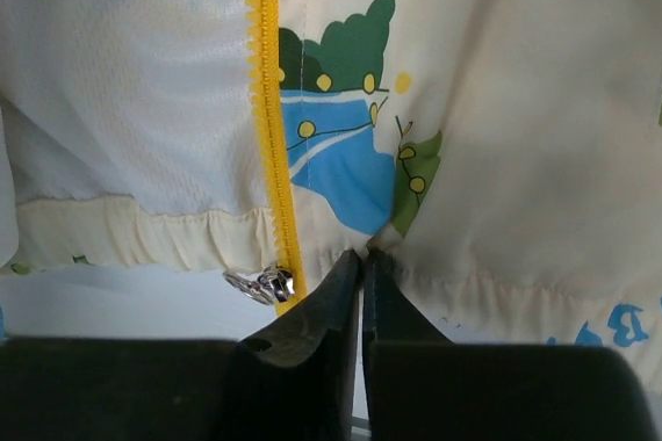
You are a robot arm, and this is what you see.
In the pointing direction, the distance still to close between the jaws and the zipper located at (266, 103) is 1.8 cm.
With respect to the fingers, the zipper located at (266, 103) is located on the left.
